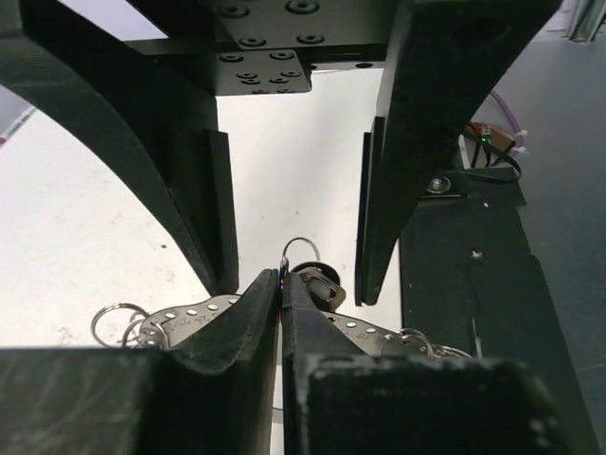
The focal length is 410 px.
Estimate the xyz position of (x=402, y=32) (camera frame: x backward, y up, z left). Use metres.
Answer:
(-0.068, 0.032, -0.017)

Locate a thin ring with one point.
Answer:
(302,244)

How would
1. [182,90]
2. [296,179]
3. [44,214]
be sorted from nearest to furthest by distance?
[182,90] → [296,179] → [44,214]

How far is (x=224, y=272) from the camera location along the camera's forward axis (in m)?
0.154

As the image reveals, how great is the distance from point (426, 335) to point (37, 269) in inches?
18.63

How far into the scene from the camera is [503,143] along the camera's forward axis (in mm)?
524

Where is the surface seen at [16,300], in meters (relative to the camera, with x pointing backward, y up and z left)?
(-0.480, -0.088, 0.344)

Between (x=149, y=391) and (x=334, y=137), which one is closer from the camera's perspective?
(x=149, y=391)

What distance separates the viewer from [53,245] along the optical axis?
1.757 feet

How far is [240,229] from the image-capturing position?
0.498 meters

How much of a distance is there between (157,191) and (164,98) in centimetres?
2.6

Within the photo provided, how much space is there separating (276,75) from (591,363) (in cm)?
35.2

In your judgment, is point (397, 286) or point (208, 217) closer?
point (208, 217)

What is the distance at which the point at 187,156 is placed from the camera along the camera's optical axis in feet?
0.408

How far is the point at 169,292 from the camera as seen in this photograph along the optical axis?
1.481 ft

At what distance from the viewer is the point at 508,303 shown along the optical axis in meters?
0.375

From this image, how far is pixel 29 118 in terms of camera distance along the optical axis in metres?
0.803

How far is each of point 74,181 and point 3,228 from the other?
0.118 metres
